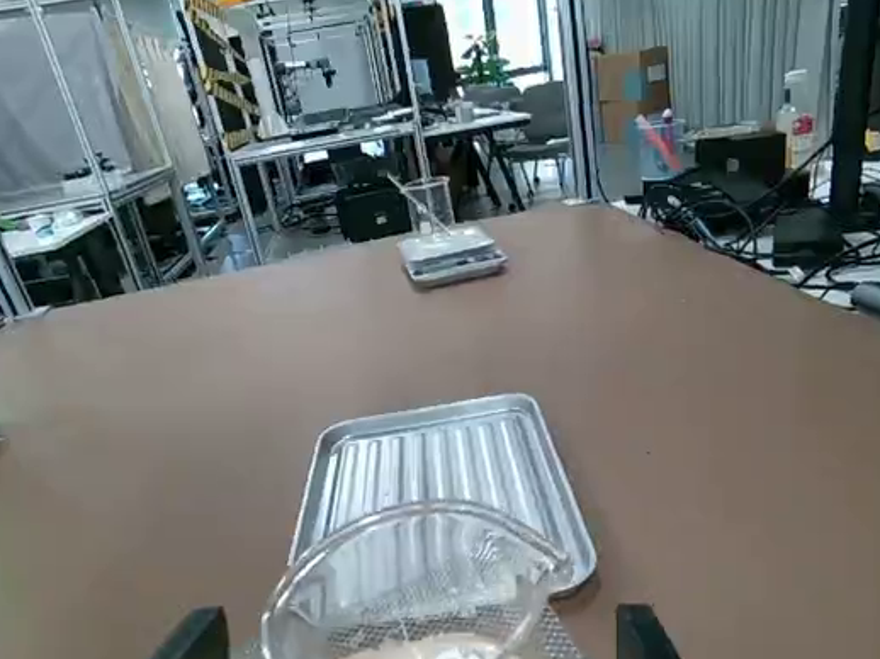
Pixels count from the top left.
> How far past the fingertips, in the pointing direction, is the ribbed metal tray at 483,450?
0.382 m.
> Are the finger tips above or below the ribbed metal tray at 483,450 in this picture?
Below.
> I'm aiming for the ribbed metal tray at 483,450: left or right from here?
Right.
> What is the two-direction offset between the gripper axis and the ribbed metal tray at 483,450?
Right 0.023 m, then down 0.050 m.
